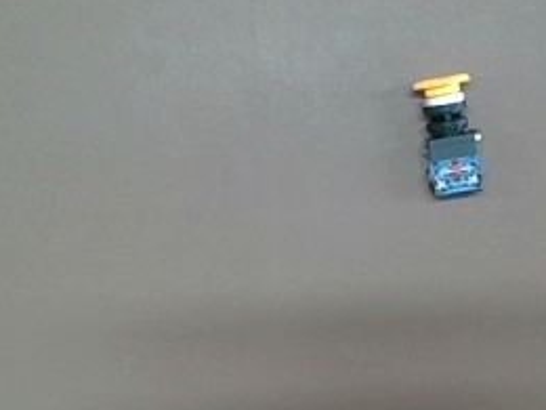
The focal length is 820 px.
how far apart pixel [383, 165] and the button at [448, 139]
5.4 cm
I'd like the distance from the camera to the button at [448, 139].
53.8 cm
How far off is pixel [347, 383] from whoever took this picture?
58.6 cm
